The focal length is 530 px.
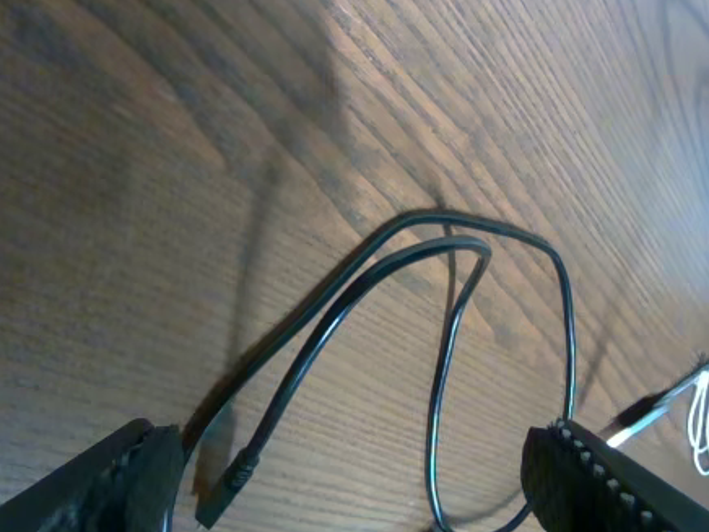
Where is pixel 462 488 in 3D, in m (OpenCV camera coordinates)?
(0.053, 0.110, 0.260)

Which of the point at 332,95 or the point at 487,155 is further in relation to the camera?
the point at 487,155

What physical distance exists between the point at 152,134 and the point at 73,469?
9.5 centimetres

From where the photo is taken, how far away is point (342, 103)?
0.180 meters

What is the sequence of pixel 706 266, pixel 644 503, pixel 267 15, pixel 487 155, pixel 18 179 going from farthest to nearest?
pixel 706 266 > pixel 487 155 > pixel 267 15 > pixel 18 179 > pixel 644 503

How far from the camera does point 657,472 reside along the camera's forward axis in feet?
1.465

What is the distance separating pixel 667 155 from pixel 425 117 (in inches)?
9.79

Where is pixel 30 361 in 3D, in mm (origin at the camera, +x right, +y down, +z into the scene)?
(-81, 24, 130)

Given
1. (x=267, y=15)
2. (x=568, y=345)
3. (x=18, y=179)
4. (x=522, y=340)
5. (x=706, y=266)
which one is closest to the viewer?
(x=18, y=179)

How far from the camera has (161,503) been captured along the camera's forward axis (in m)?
0.097

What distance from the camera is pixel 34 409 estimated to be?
0.434 ft

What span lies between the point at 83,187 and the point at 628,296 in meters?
0.338

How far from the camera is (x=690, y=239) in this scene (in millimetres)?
417

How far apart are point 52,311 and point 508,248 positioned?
196 millimetres

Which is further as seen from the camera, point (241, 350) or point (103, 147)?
point (241, 350)

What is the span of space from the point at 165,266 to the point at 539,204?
19.1cm

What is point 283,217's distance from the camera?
172 millimetres

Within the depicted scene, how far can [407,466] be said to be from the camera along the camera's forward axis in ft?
0.753

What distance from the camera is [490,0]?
22.2 centimetres

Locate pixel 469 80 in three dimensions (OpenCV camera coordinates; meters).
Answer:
(0.048, -0.078, 0.220)

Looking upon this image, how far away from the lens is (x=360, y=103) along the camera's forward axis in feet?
0.607

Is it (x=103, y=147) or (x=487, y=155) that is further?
(x=487, y=155)

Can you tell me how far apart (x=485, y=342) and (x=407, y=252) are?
0.074m
